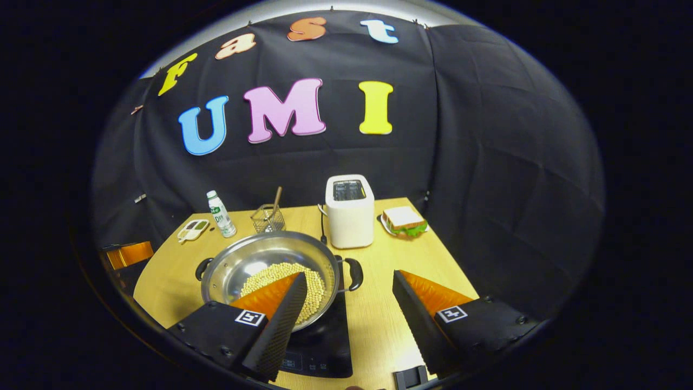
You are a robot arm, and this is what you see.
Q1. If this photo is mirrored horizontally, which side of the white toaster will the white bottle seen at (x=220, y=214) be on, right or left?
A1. right

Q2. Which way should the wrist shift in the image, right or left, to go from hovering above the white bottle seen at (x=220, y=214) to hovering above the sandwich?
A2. right

